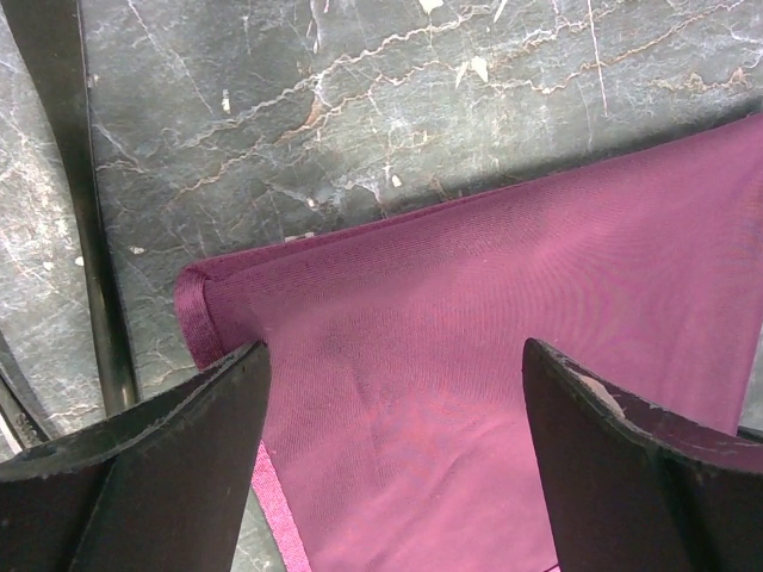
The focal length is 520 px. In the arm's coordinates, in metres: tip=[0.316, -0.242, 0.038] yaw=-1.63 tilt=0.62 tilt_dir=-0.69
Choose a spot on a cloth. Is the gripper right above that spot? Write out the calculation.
Cloth: at (605, 259)
Spot straight below the gripper: (367, 321)
Error right in the image: about 0.101 m
Error up in the image: about 0.007 m
Image right, in the arm's axes = (cos(yaw), sin(yaw)) = (cos(-1.63), sin(-1.63)) = (-0.059, -0.998)
Image up, in the arm's axes = (-sin(yaw), cos(yaw)) = (0.998, -0.059)
Move = error right * image right + error up * image up = 0.101 * (-0.059, -0.998) + 0.007 * (0.998, -0.059) = (0.001, -0.101) m
Target = tip + move = (0.316, -0.242) + (0.001, -0.101) = (0.317, -0.343) m
Distance to move = sqrt(0.001^2 + (-0.101)^2) = 0.101 m
Lined up (within 0.02 m)? 0.101 >= 0.02, so no
